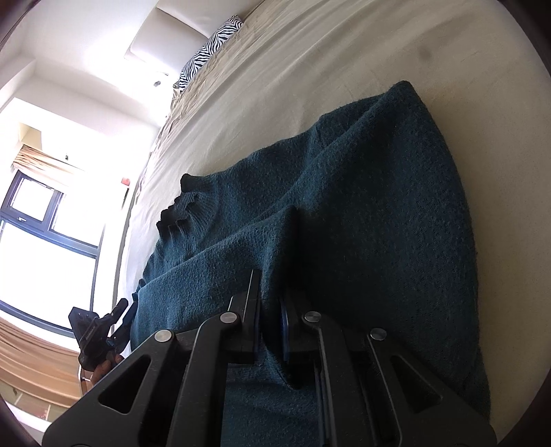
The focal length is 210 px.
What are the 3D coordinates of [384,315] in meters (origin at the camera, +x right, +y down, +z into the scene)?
(0.056, 0.045, 0.087)

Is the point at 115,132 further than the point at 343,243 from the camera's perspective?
Yes

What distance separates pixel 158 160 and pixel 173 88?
1.153m

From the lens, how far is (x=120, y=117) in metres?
1.710

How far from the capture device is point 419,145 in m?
0.094

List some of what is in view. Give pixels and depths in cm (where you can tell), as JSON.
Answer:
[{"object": "sweater", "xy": [379, 207], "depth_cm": 10.6}, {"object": "window", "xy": [44, 224]}]

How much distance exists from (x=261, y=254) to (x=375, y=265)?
7.5cm

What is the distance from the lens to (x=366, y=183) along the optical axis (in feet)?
0.374

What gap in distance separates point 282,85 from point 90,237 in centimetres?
286.3

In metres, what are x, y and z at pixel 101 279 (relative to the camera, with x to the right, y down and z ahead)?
(-1.930, 0.637, 1.821)

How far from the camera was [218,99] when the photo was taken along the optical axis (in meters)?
0.408

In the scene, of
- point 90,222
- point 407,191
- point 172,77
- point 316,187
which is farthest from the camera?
point 90,222

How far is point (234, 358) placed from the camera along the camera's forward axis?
2.63 inches

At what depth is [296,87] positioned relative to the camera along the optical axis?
21.0 centimetres

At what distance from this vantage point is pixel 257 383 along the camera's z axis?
0.418ft

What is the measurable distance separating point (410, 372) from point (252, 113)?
0.994ft

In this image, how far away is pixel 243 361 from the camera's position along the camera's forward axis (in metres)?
0.067

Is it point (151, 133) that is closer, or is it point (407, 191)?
point (407, 191)
